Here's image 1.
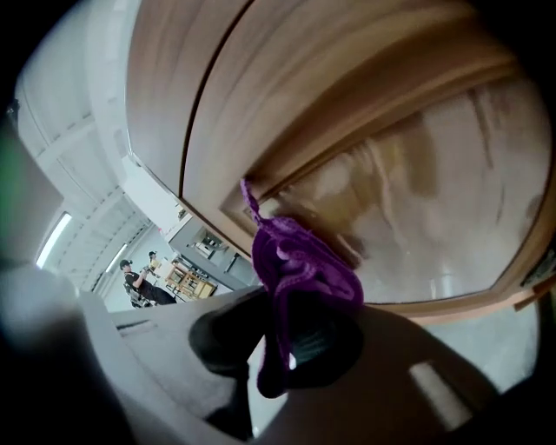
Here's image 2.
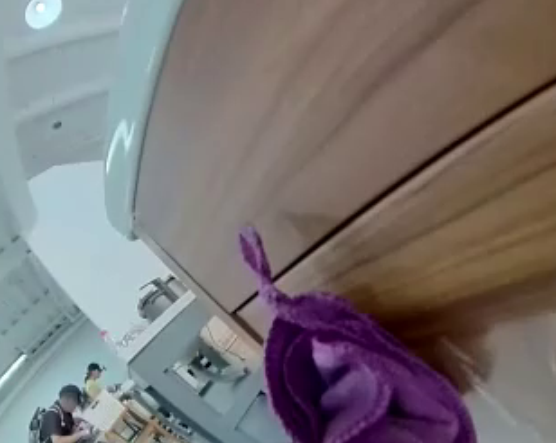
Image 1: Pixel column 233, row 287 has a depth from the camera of 77 cm.
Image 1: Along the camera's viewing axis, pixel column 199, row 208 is 13 cm out.
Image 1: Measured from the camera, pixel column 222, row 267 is 76 cm away.
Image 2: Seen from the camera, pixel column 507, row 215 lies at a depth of 7 cm.
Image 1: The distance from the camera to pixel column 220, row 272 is 75 cm.
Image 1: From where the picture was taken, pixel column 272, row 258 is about 11 cm away.
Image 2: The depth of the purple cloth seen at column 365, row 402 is 8 cm.
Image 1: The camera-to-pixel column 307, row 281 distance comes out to 9 cm.
